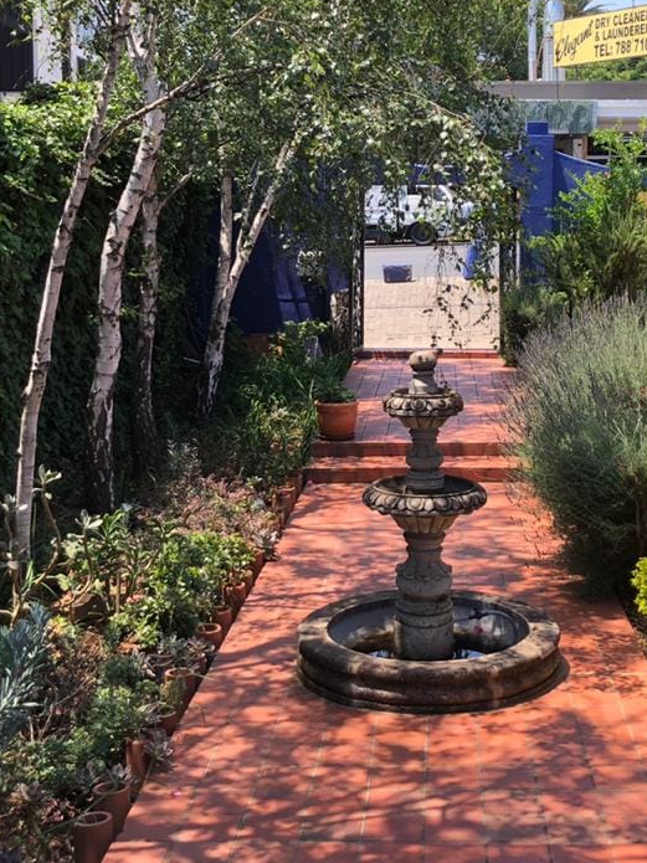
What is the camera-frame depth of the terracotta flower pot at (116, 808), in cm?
410.5
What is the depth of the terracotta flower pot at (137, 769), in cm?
448.0
